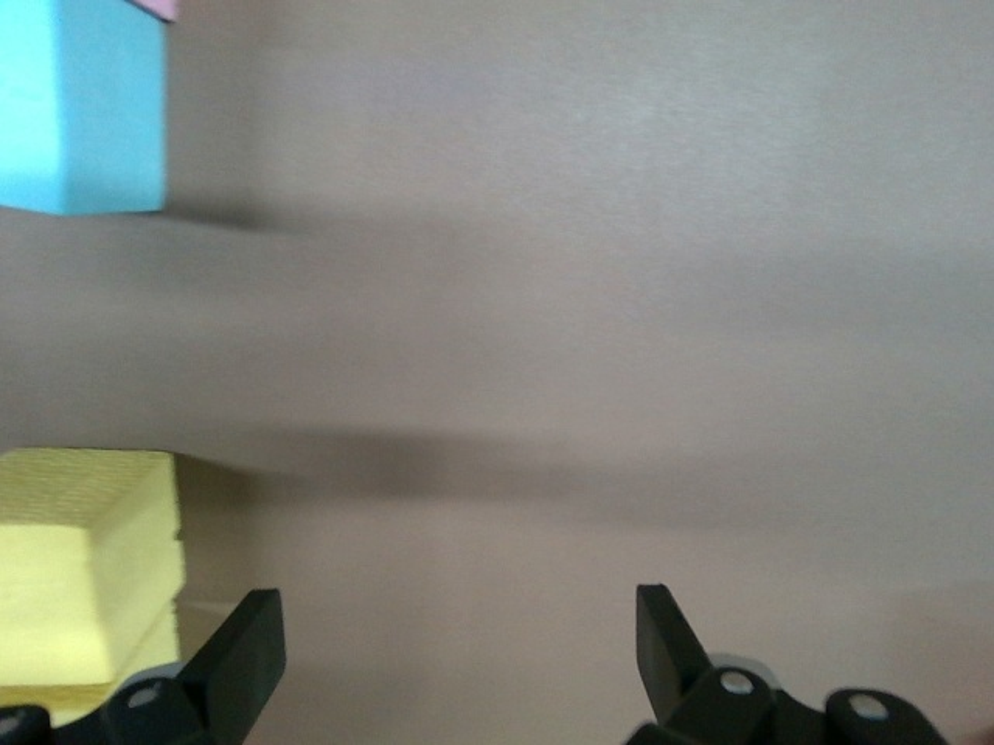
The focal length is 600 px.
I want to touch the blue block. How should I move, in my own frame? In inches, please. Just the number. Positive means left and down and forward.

(3.9, -5.6, 0.5)

